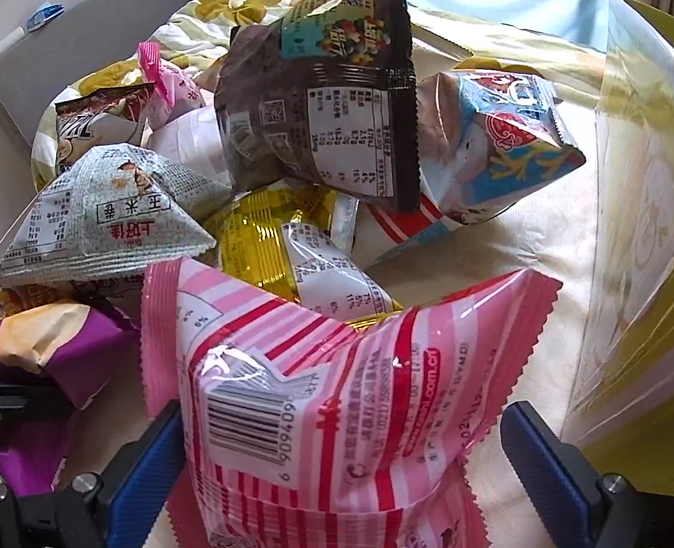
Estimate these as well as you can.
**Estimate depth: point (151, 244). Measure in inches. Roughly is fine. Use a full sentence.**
Point (151, 244) is at a depth of 5 in.

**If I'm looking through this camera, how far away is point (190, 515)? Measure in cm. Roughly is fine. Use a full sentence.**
The distance from the camera to point (190, 515) is 9 cm.

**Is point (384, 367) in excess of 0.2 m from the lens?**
no

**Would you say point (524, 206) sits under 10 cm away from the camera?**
no

